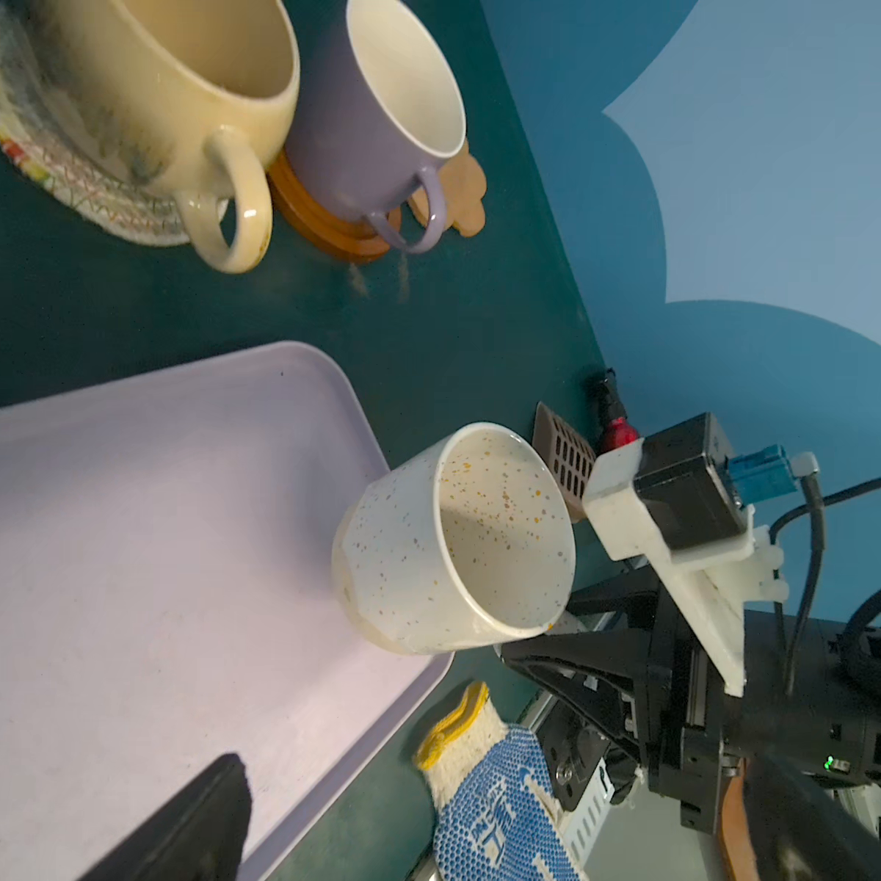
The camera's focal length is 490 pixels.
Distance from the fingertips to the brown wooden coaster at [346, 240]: 13.2 inches.
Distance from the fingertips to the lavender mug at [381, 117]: 12.0 inches.
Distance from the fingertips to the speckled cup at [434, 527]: 4.3 inches.
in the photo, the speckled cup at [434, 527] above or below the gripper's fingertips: Above.
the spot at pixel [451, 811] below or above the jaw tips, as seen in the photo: Below.
